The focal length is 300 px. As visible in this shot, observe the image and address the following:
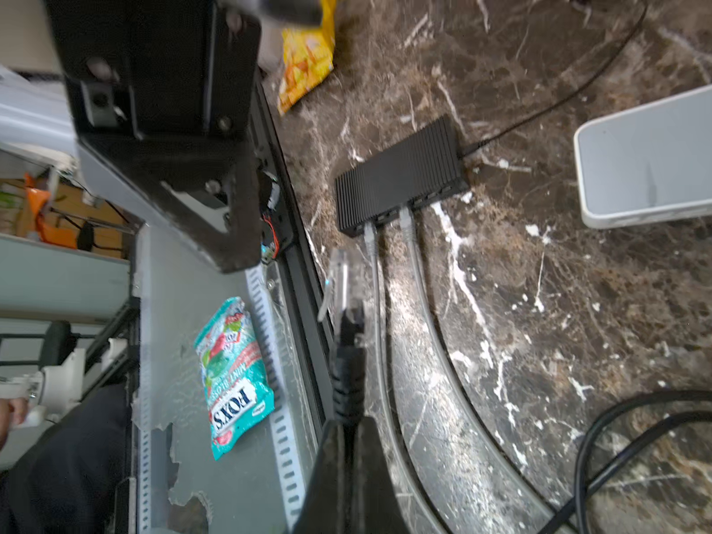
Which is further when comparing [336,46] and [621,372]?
[336,46]

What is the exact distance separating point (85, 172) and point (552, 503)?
1.027 feet

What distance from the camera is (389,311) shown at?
1.002ft

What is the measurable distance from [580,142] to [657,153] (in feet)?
0.14

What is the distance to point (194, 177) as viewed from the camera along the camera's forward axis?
12.6 centimetres

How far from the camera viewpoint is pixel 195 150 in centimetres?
13.5

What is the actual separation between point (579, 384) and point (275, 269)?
0.35 meters

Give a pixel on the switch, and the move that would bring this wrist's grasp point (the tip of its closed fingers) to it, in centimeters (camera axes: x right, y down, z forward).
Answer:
(400, 176), offset (4.7, -13.3, 20.2)

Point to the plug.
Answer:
(342, 281)

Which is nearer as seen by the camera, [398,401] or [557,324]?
[557,324]

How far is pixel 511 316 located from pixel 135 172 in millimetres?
253

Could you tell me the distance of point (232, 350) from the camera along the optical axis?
39.1 centimetres

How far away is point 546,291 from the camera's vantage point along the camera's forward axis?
0.754ft

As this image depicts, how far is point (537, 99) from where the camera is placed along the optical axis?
261mm

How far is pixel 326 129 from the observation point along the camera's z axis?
420mm

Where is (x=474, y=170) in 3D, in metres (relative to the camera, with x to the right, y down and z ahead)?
(0.110, -0.085, 0.282)

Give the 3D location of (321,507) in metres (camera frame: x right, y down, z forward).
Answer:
(-0.007, 0.046, 0.061)

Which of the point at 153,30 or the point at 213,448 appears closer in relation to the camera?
the point at 153,30

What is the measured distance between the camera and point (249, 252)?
0.10 meters
